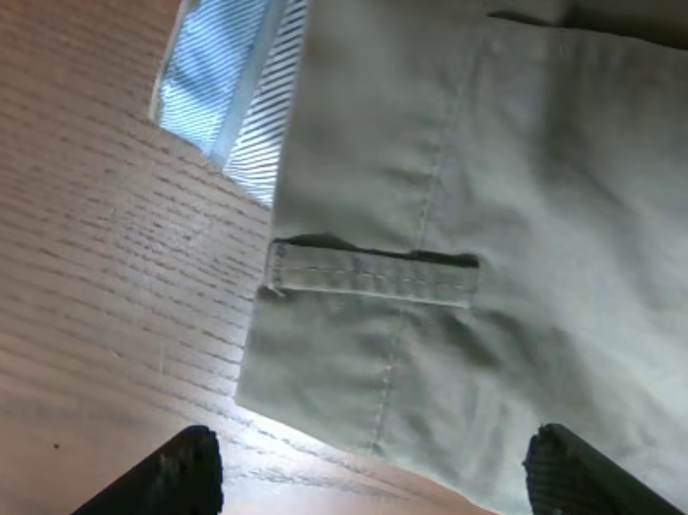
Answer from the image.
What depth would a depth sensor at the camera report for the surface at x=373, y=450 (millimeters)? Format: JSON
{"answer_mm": 203}
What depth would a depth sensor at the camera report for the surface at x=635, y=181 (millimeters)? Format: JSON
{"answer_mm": 162}
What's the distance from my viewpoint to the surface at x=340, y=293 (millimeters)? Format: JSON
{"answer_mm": 182}
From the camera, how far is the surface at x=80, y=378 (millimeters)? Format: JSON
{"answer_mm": 200}
